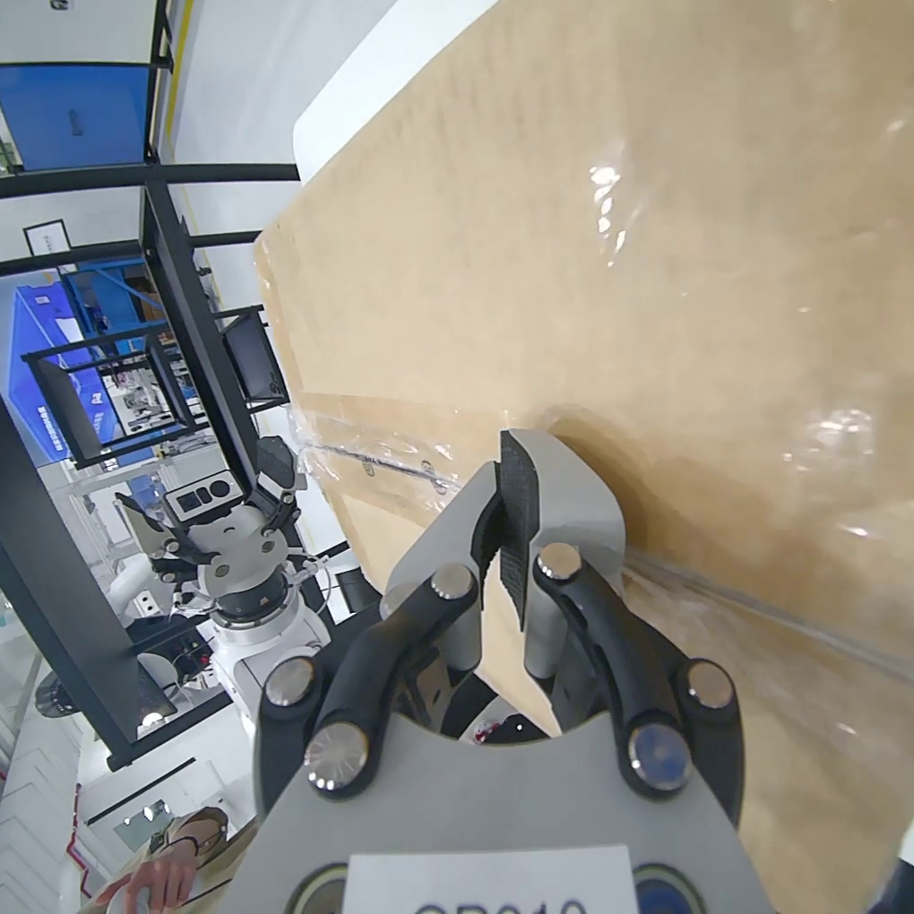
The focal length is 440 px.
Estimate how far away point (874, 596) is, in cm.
8.8
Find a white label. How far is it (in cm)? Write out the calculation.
Location: (569, 879)
Edges: (348, 879), (633, 879)
Size in the image = 633 − 348 = 285 px
True size ≈ 3.3 cm
Depth = focal length × true size / size in the image = 440 × 3.3 / 285 = 5.1 cm
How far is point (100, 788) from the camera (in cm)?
306.5
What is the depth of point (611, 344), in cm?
11.6
